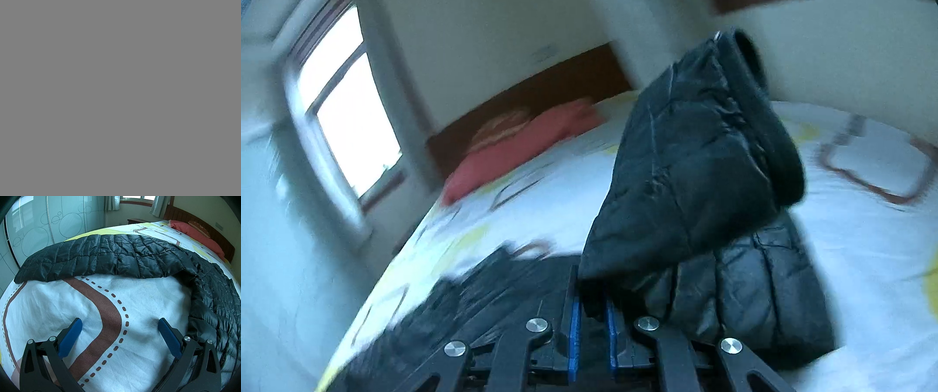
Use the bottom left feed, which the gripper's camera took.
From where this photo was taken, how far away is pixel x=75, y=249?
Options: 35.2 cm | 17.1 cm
17.1 cm

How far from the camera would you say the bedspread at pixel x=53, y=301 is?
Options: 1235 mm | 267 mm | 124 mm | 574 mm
124 mm

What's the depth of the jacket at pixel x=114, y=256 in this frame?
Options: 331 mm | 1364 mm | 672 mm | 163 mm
163 mm

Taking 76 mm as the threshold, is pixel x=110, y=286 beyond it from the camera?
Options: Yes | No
Yes

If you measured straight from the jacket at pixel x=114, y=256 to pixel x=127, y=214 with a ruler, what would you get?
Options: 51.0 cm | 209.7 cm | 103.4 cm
209.7 cm

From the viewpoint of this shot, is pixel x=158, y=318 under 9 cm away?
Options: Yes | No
No

